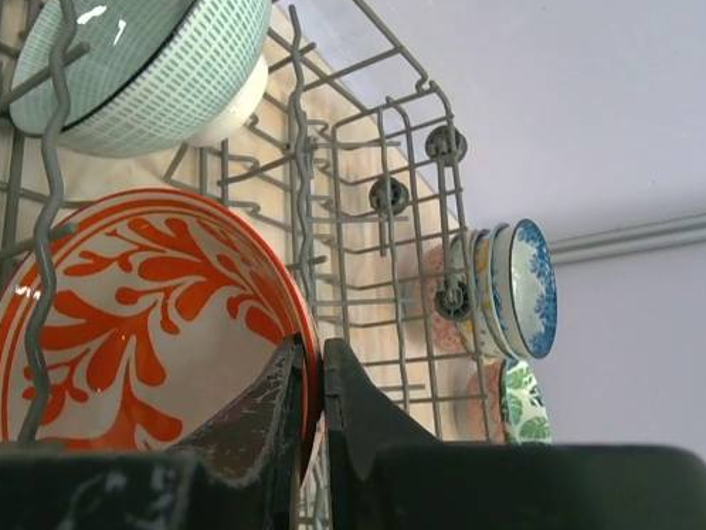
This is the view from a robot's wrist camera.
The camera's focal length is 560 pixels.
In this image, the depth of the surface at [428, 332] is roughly 39.7 cm.
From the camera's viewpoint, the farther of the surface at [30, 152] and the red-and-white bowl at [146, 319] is the surface at [30, 152].
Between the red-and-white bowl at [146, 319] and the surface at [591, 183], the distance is 62.4 cm.
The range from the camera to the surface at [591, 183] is 67.9 cm.
